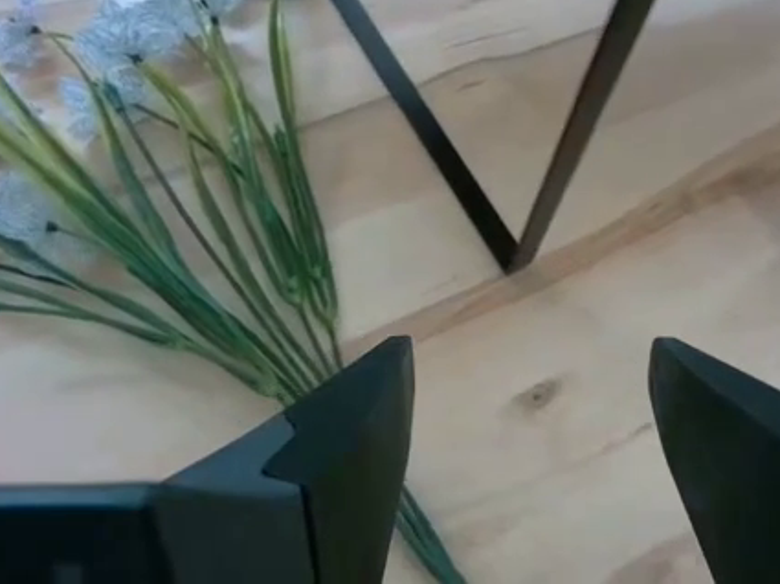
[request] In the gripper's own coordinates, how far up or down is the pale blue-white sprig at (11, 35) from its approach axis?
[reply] up 5.9 cm
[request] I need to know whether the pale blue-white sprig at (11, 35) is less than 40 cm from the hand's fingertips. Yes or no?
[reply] yes
